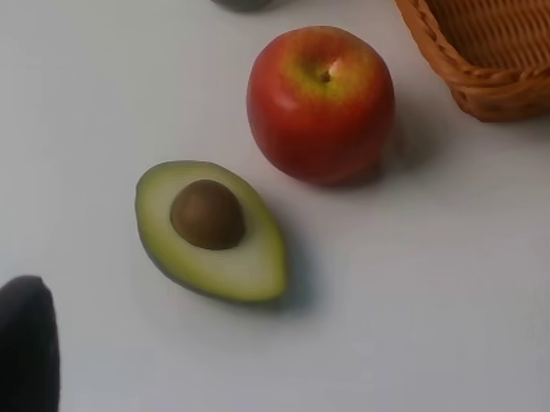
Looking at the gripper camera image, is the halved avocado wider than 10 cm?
nope
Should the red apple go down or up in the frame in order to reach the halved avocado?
down
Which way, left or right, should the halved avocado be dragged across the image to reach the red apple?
right
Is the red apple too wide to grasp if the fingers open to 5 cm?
yep
